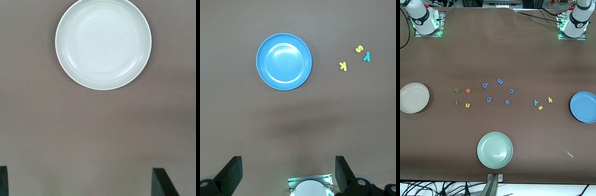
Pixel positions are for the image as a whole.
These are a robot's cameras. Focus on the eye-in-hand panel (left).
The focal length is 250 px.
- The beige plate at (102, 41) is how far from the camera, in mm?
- 514 mm, roughly.
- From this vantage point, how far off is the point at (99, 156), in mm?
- The point at (99, 156) sits about 610 mm away.
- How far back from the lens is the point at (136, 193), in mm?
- 642 mm, roughly.
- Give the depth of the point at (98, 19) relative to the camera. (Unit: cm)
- 49.8 cm from the camera.
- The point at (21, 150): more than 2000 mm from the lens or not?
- No.
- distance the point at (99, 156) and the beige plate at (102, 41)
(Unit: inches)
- Best guess: 11.0 in.
